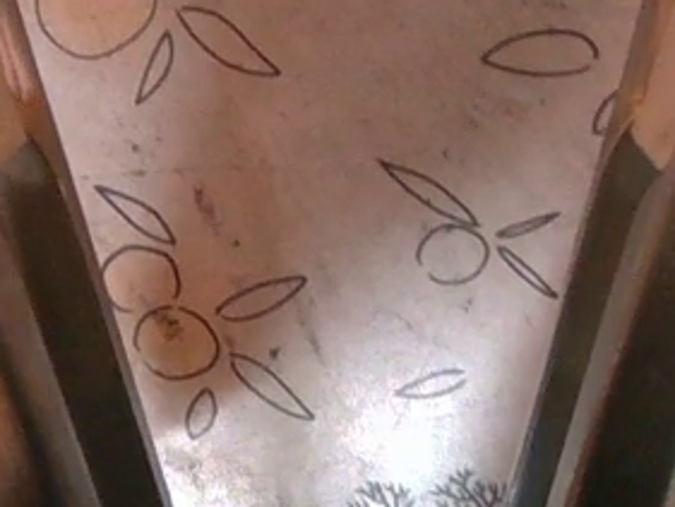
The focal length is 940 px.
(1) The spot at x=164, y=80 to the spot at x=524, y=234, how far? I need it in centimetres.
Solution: They're about 3.7 cm apart.
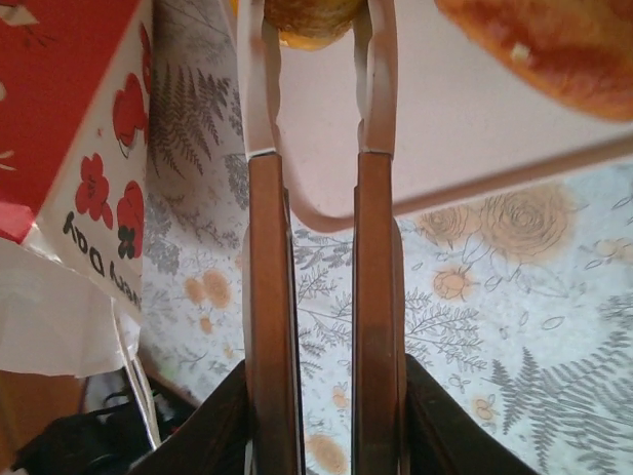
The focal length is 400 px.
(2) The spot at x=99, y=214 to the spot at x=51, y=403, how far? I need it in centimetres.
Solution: They're about 65.9 cm apart.
